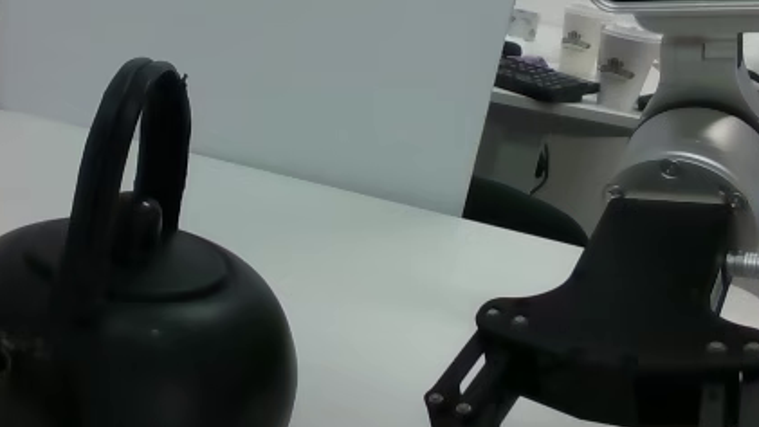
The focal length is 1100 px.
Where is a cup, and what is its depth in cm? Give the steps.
Location: (630, 49)
Endpoints: (600, 62), (645, 73)
Span in pixels = sqrt((645 - 600)**2 + (73 - 62)**2) = 46 px
True span ~ 7.2 cm
Depth = focal length * true span / span in pixels = 1100 * 7.2 / 46 = 172.2 cm
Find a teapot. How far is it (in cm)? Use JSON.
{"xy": [109, 357], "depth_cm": 34.0}
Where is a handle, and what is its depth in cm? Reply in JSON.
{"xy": [148, 90], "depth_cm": 36.7}
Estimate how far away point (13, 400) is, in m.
0.306
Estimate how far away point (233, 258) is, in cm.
40.8
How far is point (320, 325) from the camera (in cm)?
58.6
